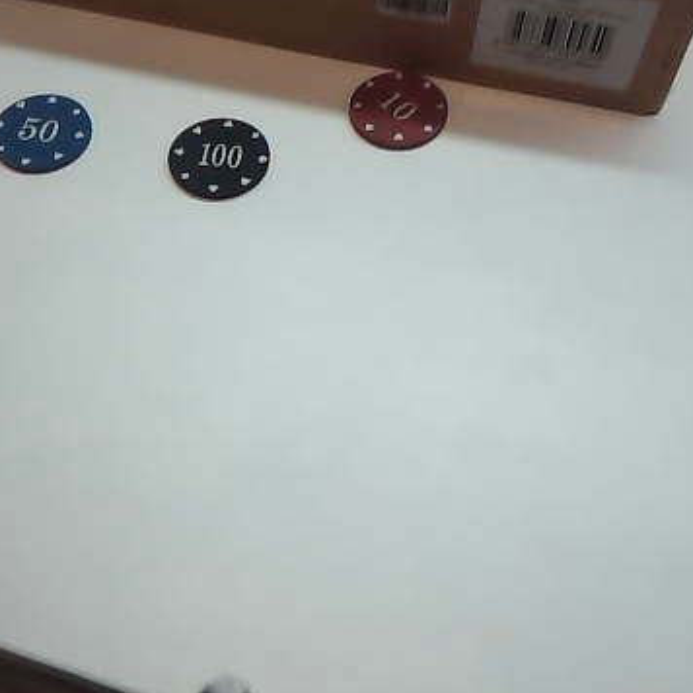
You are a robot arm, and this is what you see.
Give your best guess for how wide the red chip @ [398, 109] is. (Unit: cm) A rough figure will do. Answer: I'd say 4 centimeters.
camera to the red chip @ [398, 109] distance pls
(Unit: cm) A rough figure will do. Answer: The camera is 34 centimeters from the red chip @ [398, 109].
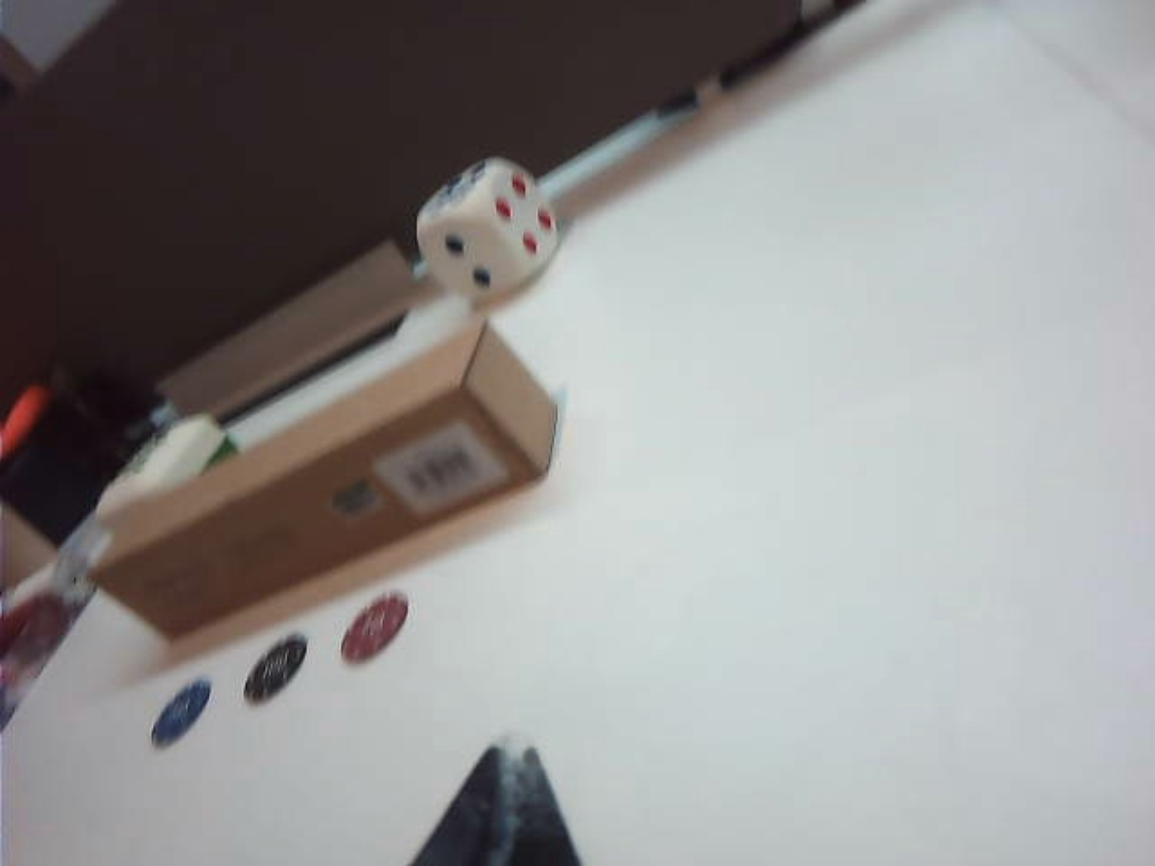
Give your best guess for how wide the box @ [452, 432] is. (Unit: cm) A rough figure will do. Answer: I'd say 8 centimeters.
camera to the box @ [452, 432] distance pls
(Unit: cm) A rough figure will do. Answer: The camera is 39 centimeters from the box @ [452, 432].
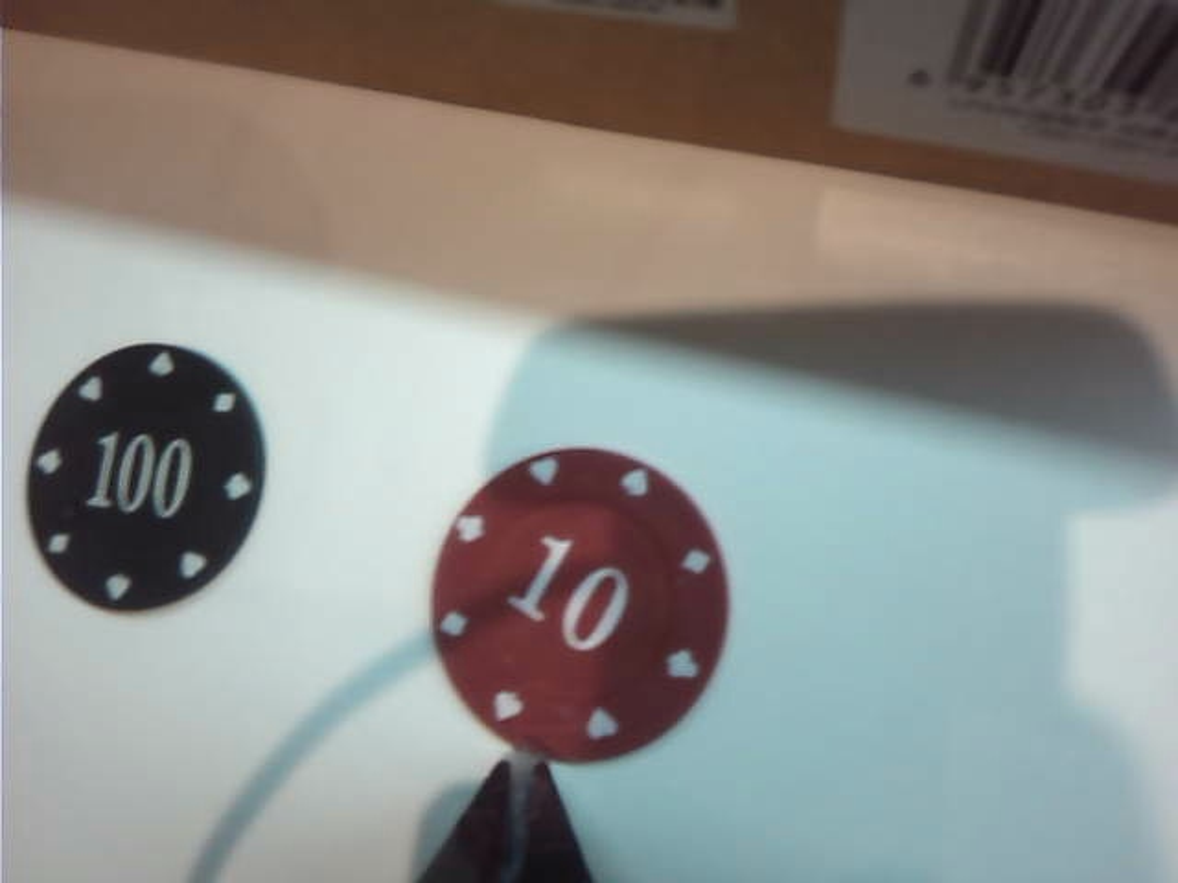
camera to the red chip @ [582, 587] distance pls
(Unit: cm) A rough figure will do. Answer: The camera is 11 centimeters from the red chip @ [582, 587].
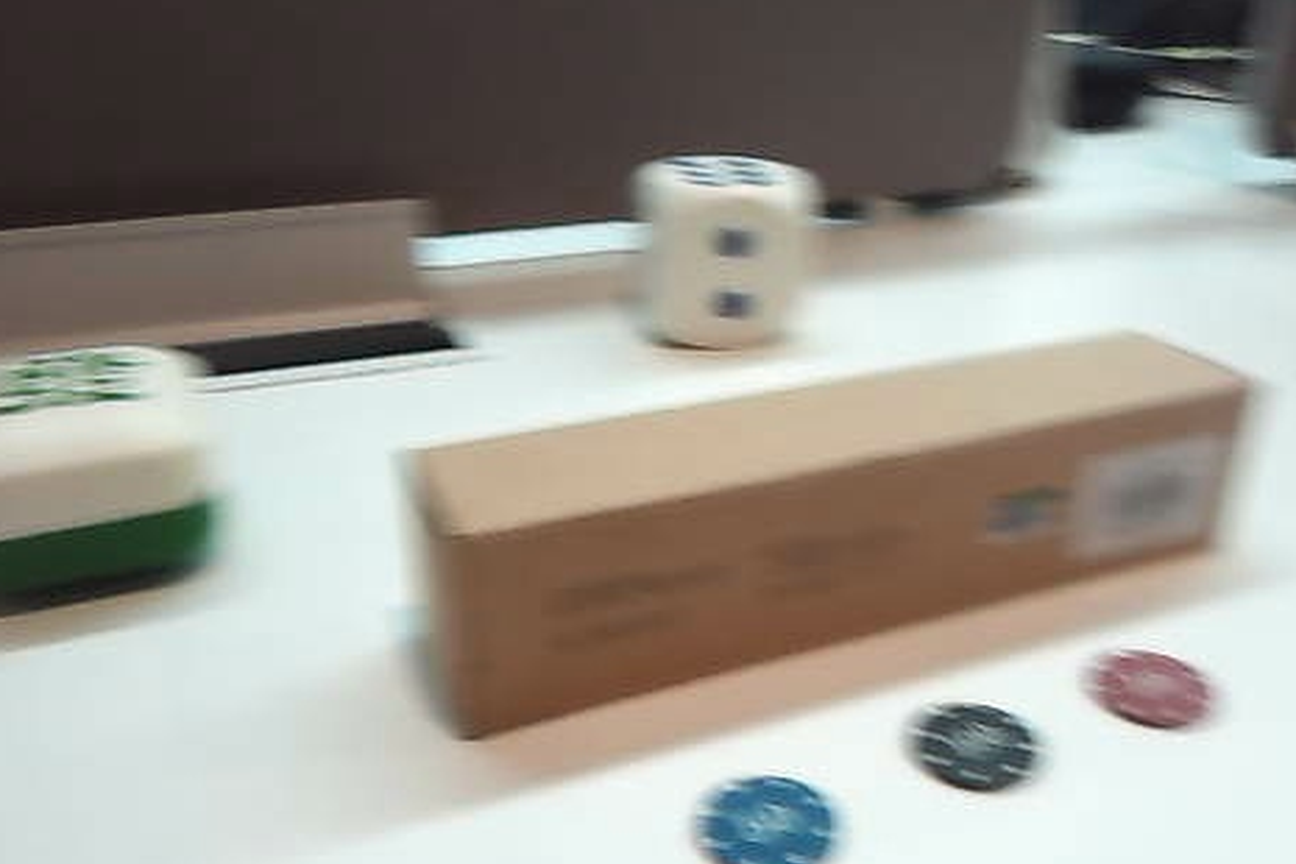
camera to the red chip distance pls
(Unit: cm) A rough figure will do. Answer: The camera is 40 centimeters from the red chip.
